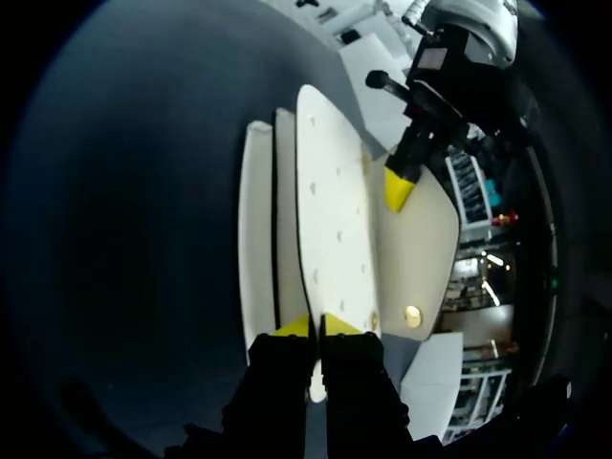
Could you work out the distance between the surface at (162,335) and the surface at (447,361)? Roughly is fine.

59 cm

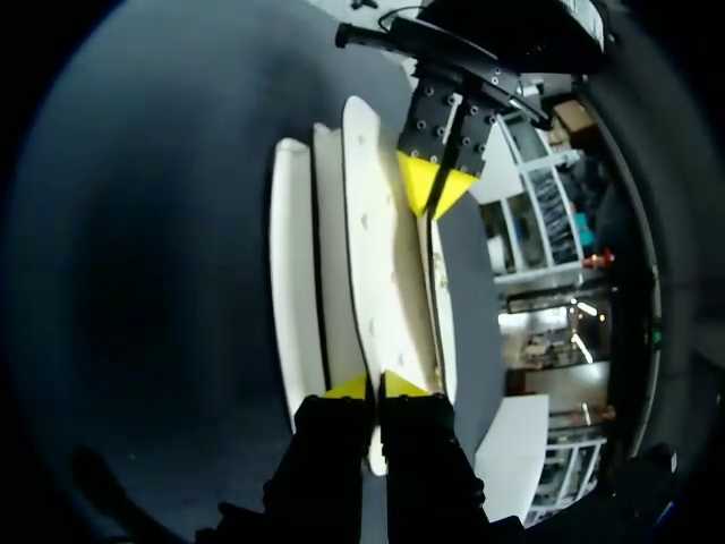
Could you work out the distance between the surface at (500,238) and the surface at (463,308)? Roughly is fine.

231 cm

